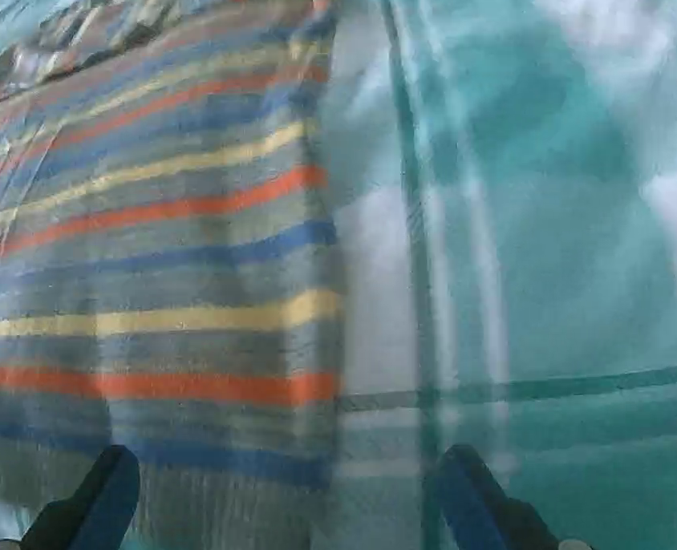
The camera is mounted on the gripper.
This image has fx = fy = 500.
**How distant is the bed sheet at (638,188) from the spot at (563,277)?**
54 millimetres

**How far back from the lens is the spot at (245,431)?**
156 millimetres

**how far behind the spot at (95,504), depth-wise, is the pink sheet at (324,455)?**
no pink sheet visible

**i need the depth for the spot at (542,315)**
153 millimetres

